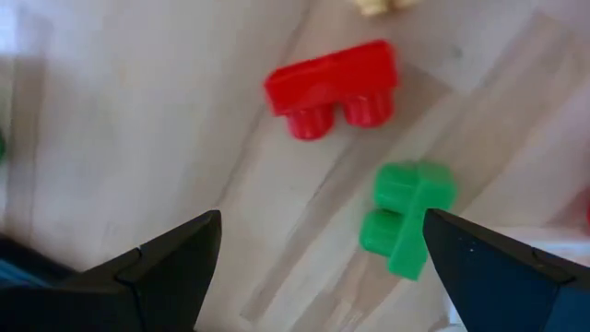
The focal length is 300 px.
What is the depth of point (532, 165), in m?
0.173
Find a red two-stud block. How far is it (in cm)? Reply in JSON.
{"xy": [347, 78], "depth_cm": 14.0}
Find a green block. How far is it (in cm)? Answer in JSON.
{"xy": [415, 184], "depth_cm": 16.3}
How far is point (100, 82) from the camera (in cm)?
19.5
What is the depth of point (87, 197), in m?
0.235
